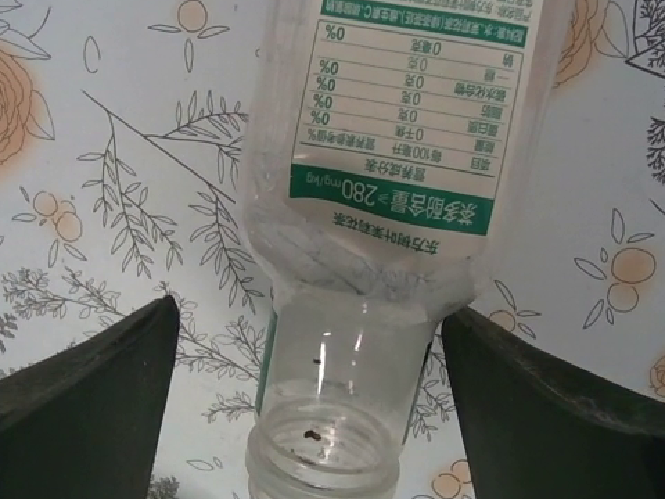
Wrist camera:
The vector from point (608, 237) to the white-labelled squarish bottle at (410, 79) has a length of 10 centimeters.
The vector from point (14, 329) to point (590, 359) has a length of 19 centimeters.
The vector from point (473, 313) to point (110, 125) has a length of 12 centimeters.
The vector from point (22, 248) to point (15, 222) has a length of 1 centimeter.
